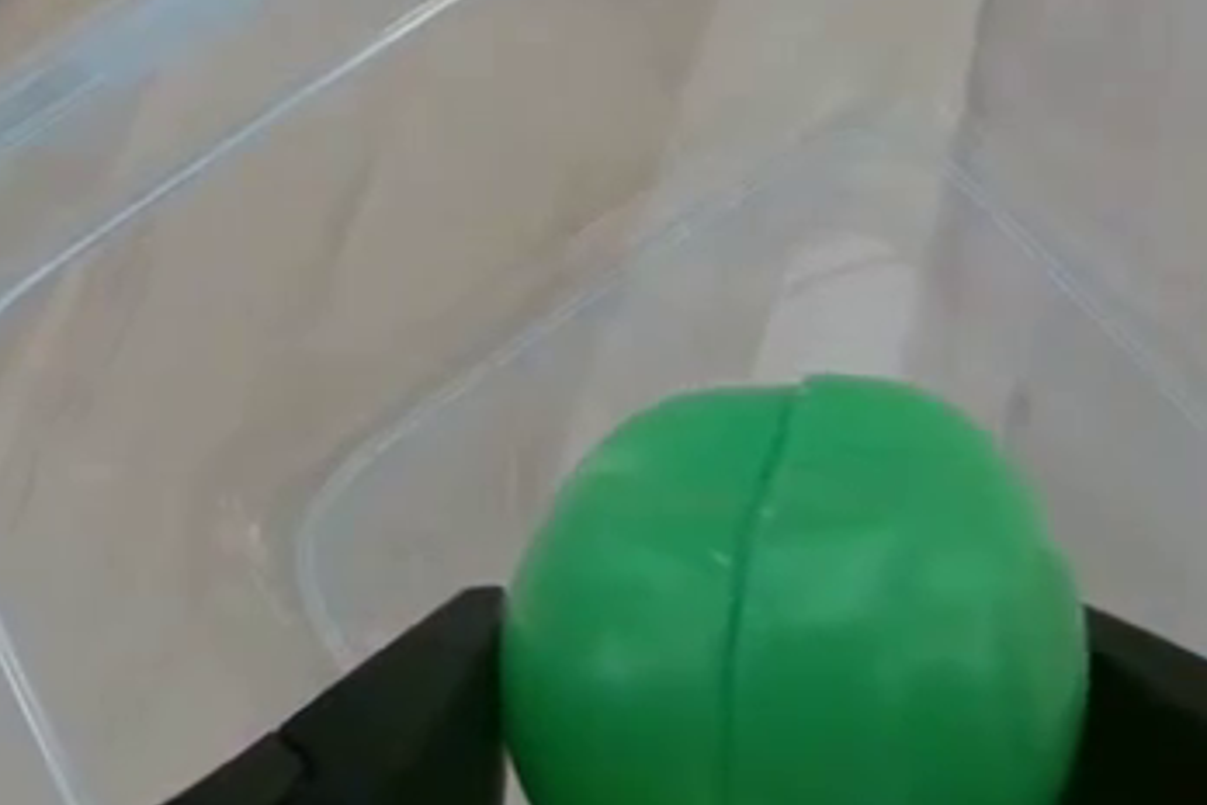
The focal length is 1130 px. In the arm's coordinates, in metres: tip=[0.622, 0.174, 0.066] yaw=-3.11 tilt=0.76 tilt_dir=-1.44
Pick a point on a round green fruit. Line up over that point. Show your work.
Round green fruit: at (789, 671)
Where the gripper would land: (759, 644)
Error right in the image ≈ 0.002 m
Error up in the image ≈ -0.009 m
Image right, in the arm's axes = (cos(yaw), sin(yaw)) = (cos(-3.11), sin(-3.11)) = (-1.000, -0.032)
Image up, in the arm's axes = (-sin(yaw), cos(yaw)) = (0.032, -1.000)
Move = error right × image right + error up × image up = 0.002 × (-1.000, -0.032) + (-0.009) × (0.032, -1.000) = (-0.002, 0.009) m
Goal = tip + move = (0.622, 0.174) + (-0.002, 0.009) = (0.620, 0.183) m
Distance to move = √((-0.002)² + 0.009²) = 0.009 m
Already lined up (within 0.02 m)? 0.009 < 0.02, so yes
